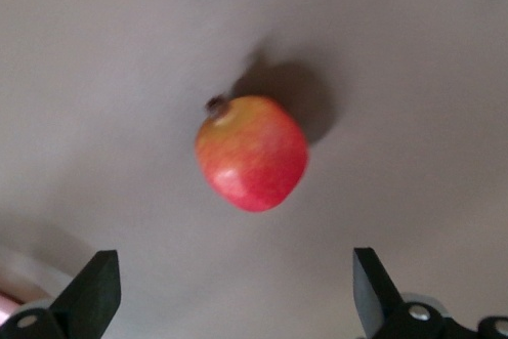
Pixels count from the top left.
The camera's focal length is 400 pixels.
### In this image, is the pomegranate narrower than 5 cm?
no

